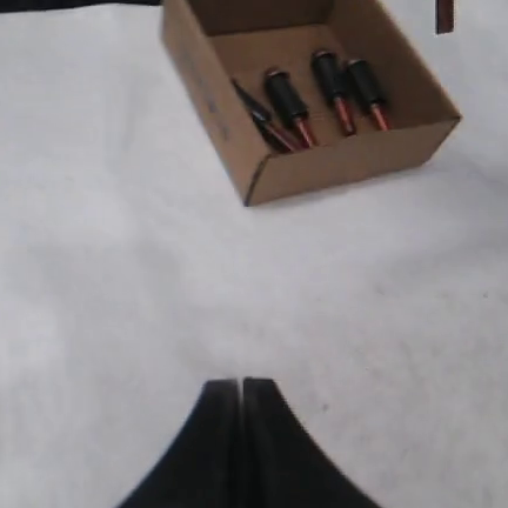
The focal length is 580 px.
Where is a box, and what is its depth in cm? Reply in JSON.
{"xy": [229, 32], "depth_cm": 44.8}
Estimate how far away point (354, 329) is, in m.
0.347
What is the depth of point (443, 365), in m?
0.350
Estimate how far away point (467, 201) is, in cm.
42.3
